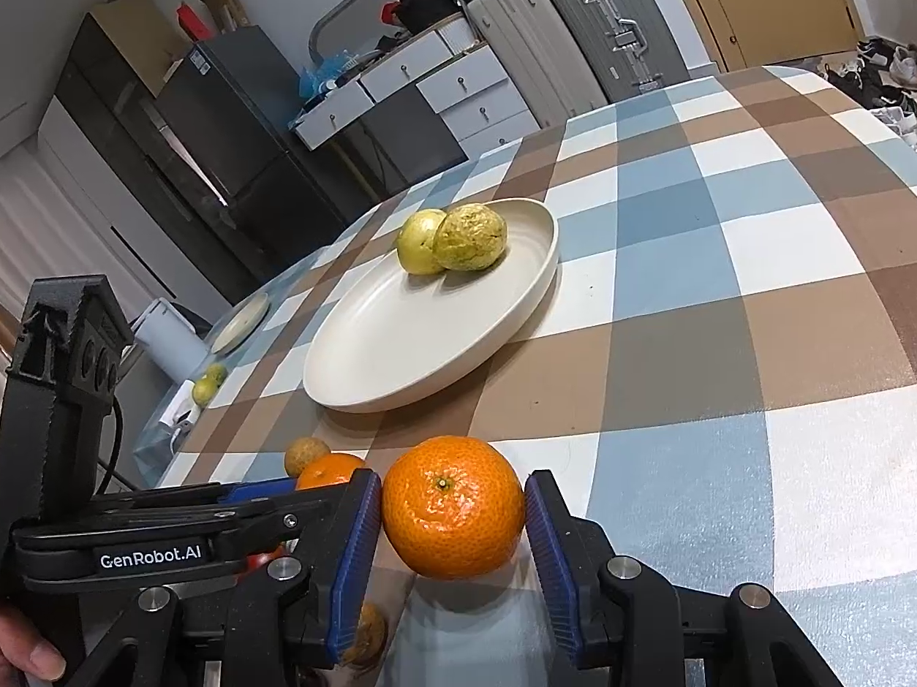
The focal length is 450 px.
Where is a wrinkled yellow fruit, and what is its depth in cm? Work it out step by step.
Pixel: (473, 232)
Edge pixels: (435, 236), (506, 236)
Span in pixels = 506 - 435 = 71 px
Real span ~ 4.8 cm
Depth = focal length * real span / span in pixels = 450 * 4.8 / 71 = 30.4 cm
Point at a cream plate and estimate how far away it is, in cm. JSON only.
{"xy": [400, 338], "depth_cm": 31.8}
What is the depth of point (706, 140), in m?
0.29
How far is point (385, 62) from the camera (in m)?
1.65
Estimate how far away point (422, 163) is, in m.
2.53
